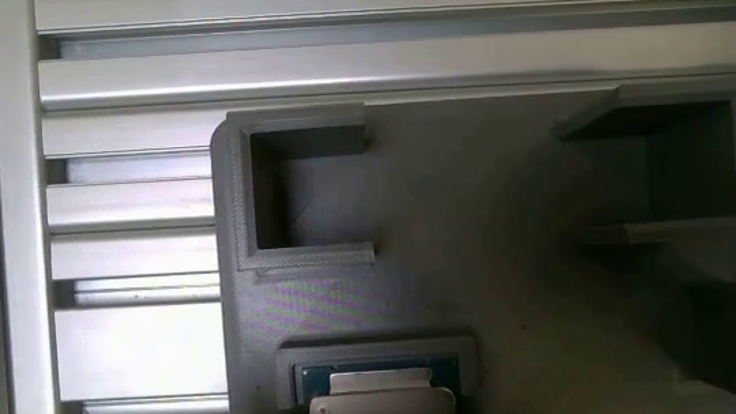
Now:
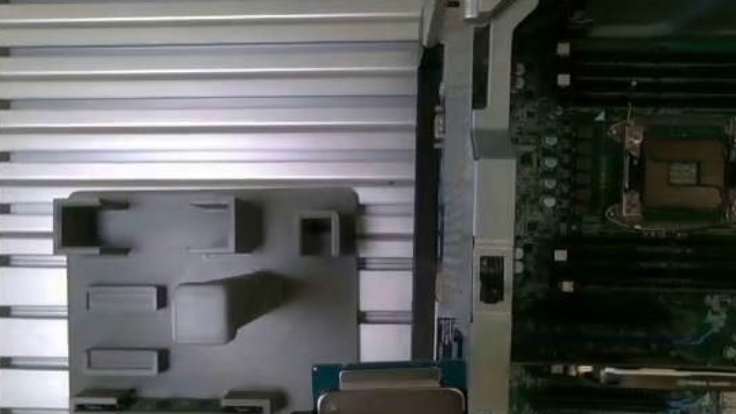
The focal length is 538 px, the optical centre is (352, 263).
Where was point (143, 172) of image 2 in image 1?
[384, 66]
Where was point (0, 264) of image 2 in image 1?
[51, 302]
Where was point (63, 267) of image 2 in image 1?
[203, 299]
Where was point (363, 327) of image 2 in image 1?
out of view
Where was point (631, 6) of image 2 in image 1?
out of view
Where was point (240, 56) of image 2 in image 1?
out of view
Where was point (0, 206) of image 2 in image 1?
[43, 167]
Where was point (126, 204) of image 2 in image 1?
[357, 141]
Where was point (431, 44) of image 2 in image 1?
out of view
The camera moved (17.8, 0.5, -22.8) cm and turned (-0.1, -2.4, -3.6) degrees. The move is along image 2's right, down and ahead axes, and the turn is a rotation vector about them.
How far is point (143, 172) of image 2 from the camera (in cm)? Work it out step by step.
In image 1: (384, 66)
Lens distortion: small
With the camera's turn undone = (384, 66) rotated by (0.1, 2.4, 3.6) degrees = (419, 67)
Shift in x = 419 − 143 = 276 px
Pixels from centre = 419 − 352 = 67 px
Depth = (focal length × move right − pixels from centre × move ahead) ÷ shift = (538 × 17.8 − 67 × (-22.8)) ÷ 276 = (9576.4 − (-1527.6)) ÷ 276 = 11104 ÷ 276 = 40.2 cm
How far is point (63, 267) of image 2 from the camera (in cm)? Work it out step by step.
In image 1: (203, 299)
Lens distortion: small
With the camera's turn undone = (203, 299) rotated by (0.1, 2.4, 3.6) degrees = (225, 289)
Shift in x = 225 − 63 = 162 px
Pixels from centre = 225 − 352 = -127 px
Depth = (focal length × move right − pixels from centre × move ahead) ÷ shift = (538 × 17.8 − (-127) × (-22.8)) ÷ 162 = (9576.4 − 2895.6) ÷ 162 = 6680.8 ÷ 162 = 41.2 cm
